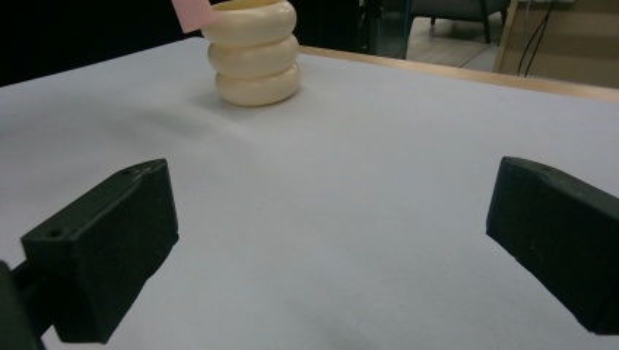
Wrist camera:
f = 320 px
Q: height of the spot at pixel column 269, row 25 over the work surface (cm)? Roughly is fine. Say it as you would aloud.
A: Eight centimetres.
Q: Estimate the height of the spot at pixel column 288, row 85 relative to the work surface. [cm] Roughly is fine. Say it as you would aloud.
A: Two centimetres.
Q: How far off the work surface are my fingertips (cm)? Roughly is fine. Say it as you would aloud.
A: Seven centimetres.
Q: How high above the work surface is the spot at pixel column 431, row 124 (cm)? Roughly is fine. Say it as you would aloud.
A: Zero centimetres.
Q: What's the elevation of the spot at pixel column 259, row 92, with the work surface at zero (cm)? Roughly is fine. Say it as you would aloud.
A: Two centimetres.
